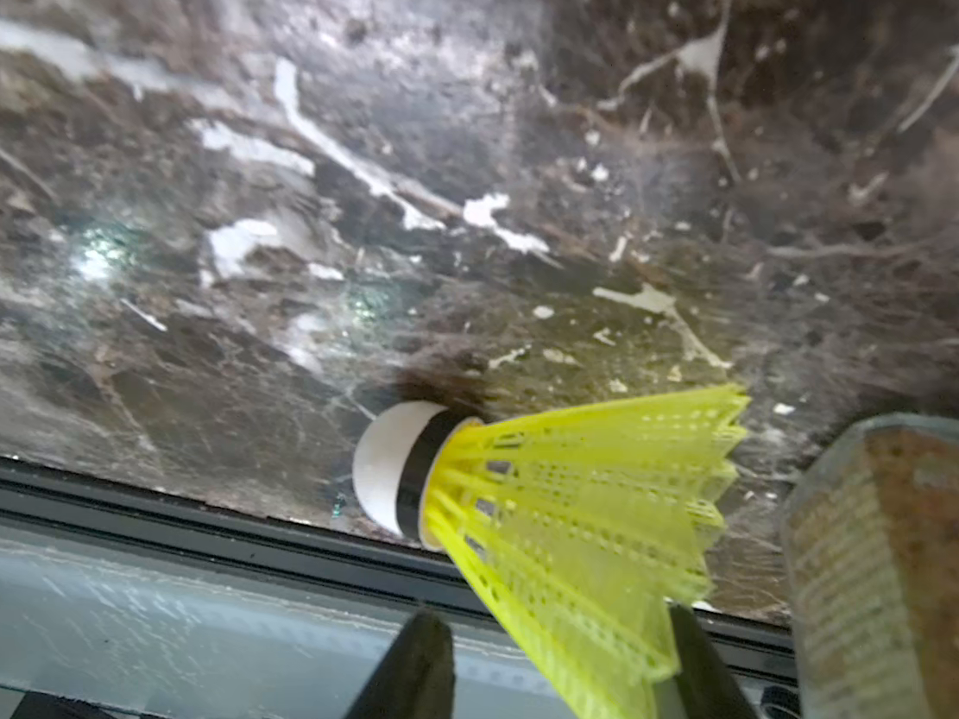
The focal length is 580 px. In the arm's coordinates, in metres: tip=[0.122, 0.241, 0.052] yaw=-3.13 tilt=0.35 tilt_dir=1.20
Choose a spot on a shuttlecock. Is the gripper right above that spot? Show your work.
Shuttlecock: at (538, 494)
Spot straight below the gripper: (575, 465)
Error right in the picture ≈ -0.006 m
Error up in the picture ≈ -0.001 m
Picture right, in the arm's axes = (cos(yaw), sin(yaw)) = (cos(-3.13), sin(-3.13)) = (-1.000, -0.012)
Picture up, in the arm's axes = (-sin(yaw), cos(yaw)) = (0.012, -1.000)
Move = error right × picture right + error up × picture up = -0.006 × (-1.000, -0.012) + (-0.001) × (0.012, -1.000) = (0.006, 0.001) m
New position = tip + move = (0.122, 0.241) + (0.006, 0.001) = (0.128, 0.242) m
Distance to move = √(0.006² + 0.001²) = 0.006 m
Lined up (within 0.02 m)? 0.006 < 0.02, so yes
